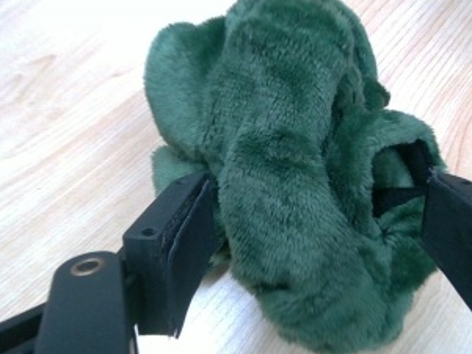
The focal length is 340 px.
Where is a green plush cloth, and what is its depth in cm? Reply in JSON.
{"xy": [297, 182], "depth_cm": 10.1}
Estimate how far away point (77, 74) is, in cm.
23.5
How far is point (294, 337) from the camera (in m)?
0.11
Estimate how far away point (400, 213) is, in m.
0.13
